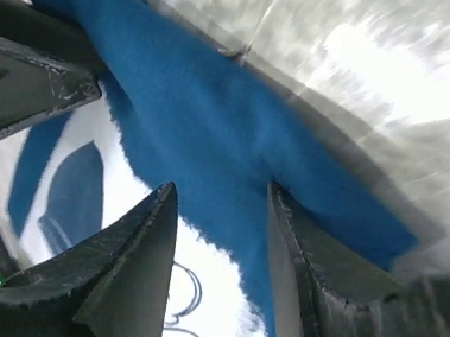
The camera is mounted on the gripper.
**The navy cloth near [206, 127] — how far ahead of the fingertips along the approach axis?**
26 mm

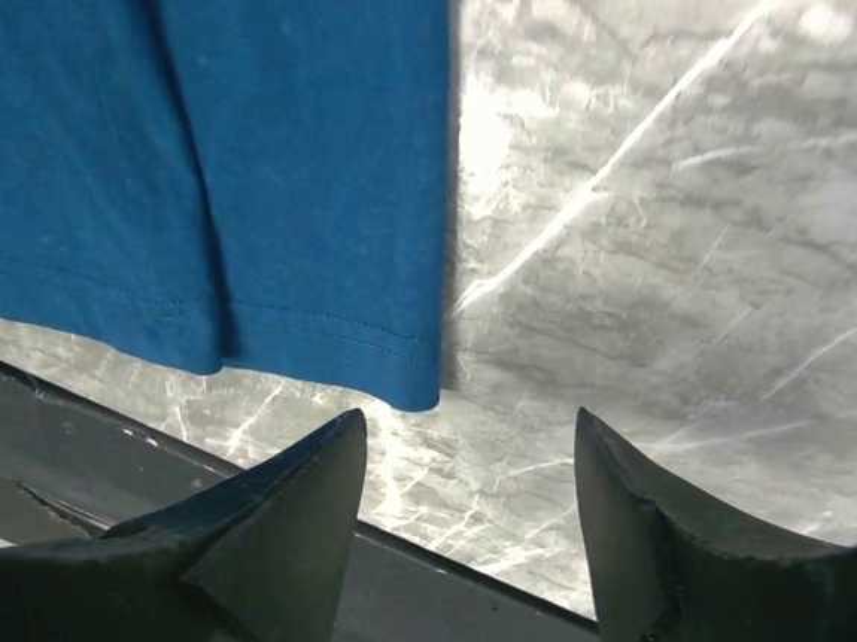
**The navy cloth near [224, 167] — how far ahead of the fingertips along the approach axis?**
65 mm

